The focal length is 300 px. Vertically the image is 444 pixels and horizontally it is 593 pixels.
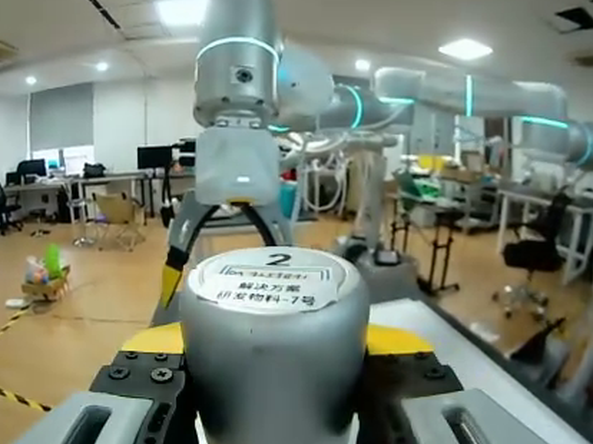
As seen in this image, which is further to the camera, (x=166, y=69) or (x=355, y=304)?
(x=166, y=69)

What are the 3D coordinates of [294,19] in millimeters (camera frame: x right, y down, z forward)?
(-1, -2291, 2892)

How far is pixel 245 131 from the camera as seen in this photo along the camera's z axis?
295 millimetres

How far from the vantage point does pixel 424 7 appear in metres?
2.348

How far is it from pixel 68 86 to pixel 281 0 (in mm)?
4255

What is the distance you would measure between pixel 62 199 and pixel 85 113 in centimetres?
156.5

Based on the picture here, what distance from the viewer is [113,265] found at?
2710mm

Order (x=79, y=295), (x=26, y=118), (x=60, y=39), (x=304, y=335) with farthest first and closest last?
(x=26, y=118)
(x=60, y=39)
(x=79, y=295)
(x=304, y=335)

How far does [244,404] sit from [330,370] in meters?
0.023

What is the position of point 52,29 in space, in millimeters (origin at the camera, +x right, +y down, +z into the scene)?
(-2651, -2030, 1963)

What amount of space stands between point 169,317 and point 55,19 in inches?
129.87

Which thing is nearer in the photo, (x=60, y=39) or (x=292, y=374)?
(x=292, y=374)

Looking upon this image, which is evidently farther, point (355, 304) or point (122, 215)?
point (122, 215)

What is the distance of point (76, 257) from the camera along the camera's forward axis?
9.219 ft

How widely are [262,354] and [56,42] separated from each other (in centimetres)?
422.1

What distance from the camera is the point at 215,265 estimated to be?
8.4cm

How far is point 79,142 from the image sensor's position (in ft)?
13.798

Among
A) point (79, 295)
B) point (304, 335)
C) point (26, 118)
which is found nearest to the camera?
point (304, 335)

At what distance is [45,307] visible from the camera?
1732 mm

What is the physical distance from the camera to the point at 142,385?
0.063m

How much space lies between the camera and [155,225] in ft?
14.147

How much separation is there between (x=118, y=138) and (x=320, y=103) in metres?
5.186

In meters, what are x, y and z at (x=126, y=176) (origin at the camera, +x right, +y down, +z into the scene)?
(-2.667, -0.669, 4.208)
